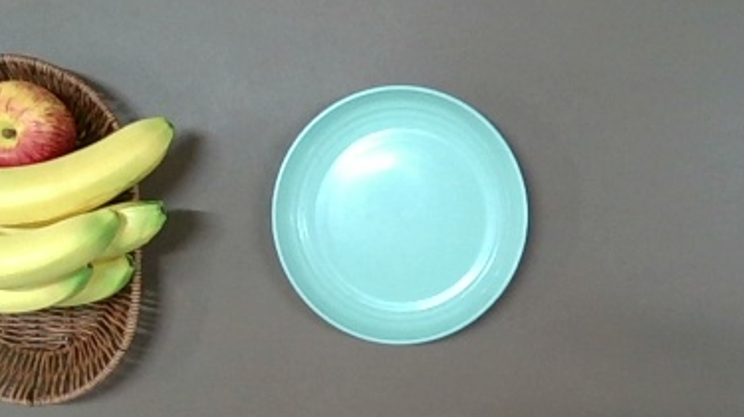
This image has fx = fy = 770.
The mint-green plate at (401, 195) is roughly 19.8 cm across.
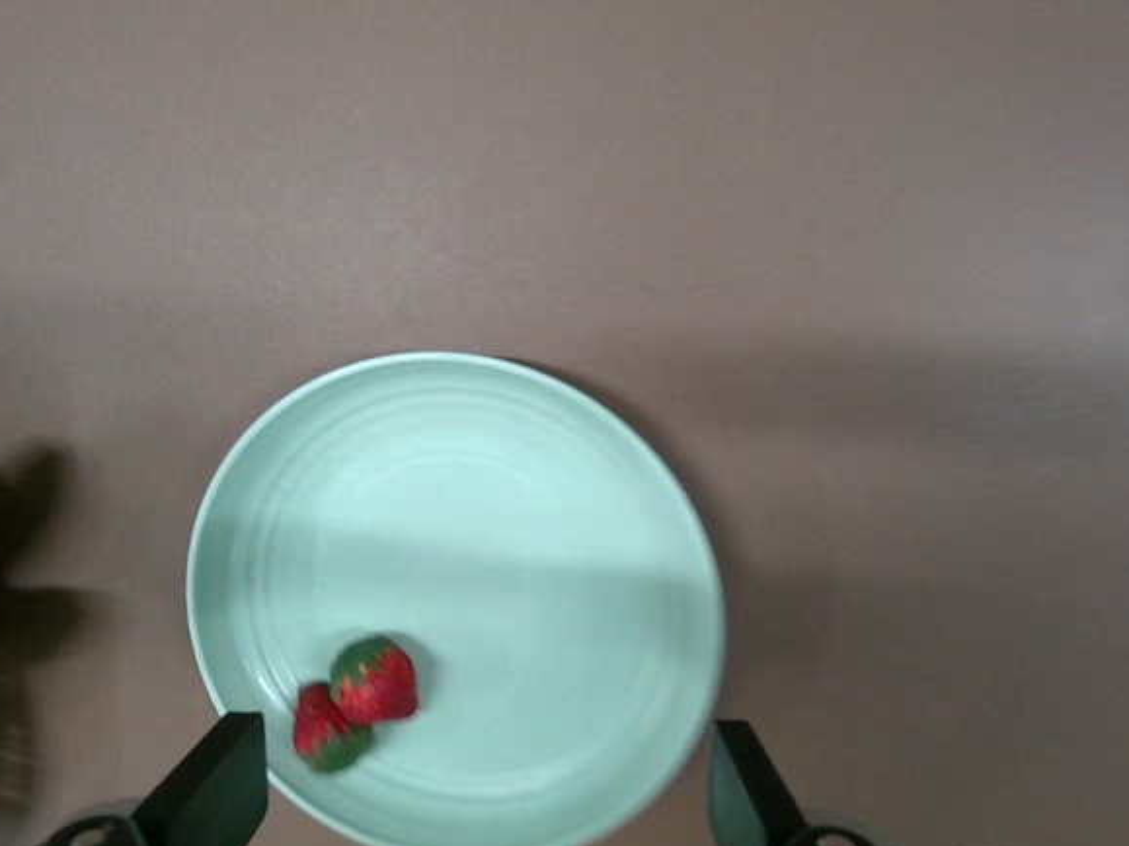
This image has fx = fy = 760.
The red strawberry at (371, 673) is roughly 3.0 cm across.
